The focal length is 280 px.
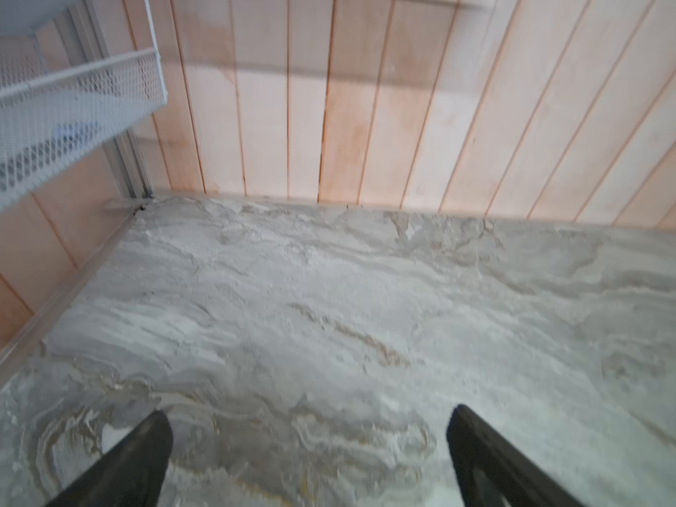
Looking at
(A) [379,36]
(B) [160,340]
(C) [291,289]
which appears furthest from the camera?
(A) [379,36]

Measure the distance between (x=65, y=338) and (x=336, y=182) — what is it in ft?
1.230

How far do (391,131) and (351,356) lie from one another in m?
0.306

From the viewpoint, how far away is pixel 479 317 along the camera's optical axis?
0.309 meters

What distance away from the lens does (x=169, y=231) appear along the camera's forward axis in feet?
1.125

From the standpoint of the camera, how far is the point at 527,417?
23.8cm

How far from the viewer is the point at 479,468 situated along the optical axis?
0.266ft

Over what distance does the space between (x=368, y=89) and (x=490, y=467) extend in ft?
1.314

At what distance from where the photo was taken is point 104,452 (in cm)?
17.2

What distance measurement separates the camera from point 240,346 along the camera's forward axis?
24.4 cm

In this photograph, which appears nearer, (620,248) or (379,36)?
(379,36)

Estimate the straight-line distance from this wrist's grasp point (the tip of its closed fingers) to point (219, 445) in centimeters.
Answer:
14.0

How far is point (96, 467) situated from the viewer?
0.207 feet

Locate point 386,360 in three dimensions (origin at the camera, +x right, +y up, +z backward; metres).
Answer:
(0.041, -0.089, -0.255)

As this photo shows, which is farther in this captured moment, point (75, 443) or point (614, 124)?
point (614, 124)

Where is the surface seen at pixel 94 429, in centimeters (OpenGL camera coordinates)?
(-17.3, -11.7, -18.0)

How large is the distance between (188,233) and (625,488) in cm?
44.4

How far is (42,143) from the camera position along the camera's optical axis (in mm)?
175

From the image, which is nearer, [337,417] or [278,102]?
[337,417]

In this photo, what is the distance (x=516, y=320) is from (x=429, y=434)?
16.2 cm

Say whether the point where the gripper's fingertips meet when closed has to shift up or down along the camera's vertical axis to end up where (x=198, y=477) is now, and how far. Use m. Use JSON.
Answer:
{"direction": "down", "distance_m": 0.083}

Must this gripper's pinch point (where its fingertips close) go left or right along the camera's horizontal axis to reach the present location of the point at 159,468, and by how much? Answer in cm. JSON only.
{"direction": "left", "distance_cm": 4.3}

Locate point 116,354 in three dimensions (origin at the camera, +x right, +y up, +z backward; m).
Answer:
(-0.189, -0.081, -0.221)

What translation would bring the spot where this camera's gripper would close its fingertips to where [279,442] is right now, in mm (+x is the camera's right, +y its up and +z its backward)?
(-31, -72, -104)

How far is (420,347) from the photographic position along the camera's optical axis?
271 millimetres

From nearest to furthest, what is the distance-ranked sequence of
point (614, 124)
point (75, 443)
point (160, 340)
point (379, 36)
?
point (75, 443), point (160, 340), point (379, 36), point (614, 124)

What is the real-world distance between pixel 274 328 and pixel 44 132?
221 mm
